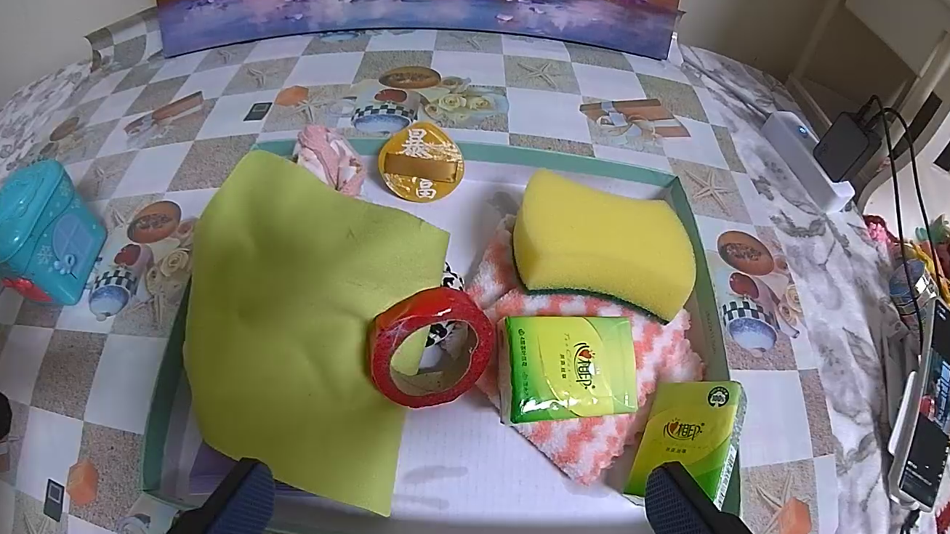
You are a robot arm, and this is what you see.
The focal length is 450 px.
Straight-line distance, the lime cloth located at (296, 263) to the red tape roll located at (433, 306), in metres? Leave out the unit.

0.066

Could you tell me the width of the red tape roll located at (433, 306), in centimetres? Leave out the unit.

5.6

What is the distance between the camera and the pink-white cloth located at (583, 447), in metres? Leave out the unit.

0.195

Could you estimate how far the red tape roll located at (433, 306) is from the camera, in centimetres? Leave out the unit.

18.4

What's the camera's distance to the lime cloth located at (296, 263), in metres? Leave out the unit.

0.191

